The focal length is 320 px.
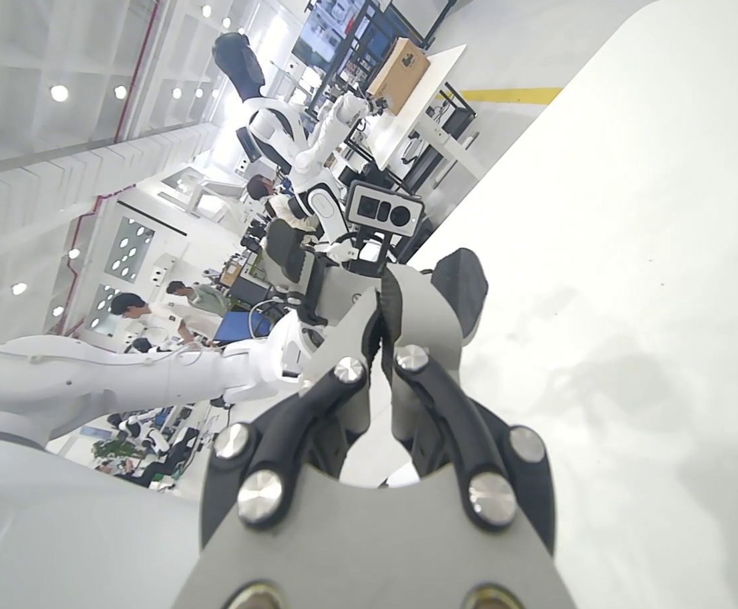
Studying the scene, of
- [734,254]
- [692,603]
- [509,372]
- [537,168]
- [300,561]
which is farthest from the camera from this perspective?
[537,168]

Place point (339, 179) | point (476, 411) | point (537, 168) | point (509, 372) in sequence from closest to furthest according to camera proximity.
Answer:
point (476, 411) → point (509, 372) → point (537, 168) → point (339, 179)

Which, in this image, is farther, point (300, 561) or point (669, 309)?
point (669, 309)

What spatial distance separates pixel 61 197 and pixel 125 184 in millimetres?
934

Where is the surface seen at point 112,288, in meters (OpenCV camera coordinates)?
(-4.320, -0.298, 5.395)

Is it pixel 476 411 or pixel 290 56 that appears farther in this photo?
pixel 290 56

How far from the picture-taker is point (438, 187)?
2272 millimetres

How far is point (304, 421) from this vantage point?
0.074 metres

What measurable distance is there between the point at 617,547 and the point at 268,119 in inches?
69.04

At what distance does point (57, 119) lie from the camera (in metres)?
3.815

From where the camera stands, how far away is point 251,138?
155.5 centimetres

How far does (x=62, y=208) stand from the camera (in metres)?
4.142

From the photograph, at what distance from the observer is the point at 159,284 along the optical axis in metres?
5.468

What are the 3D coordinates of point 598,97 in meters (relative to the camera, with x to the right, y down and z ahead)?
(0.333, -0.298, 0.395)

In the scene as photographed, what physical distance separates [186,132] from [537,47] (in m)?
5.412

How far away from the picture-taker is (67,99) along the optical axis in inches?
148.73

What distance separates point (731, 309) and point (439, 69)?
154.3cm

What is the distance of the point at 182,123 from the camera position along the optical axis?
5.234m

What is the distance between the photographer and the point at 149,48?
4.166 metres

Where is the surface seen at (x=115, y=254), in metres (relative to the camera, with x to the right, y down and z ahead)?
(-4.180, -0.852, 5.262)

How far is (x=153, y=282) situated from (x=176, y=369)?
19.588 feet

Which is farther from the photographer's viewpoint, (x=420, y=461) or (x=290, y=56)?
(x=290, y=56)

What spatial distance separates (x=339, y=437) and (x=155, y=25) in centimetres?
621.1
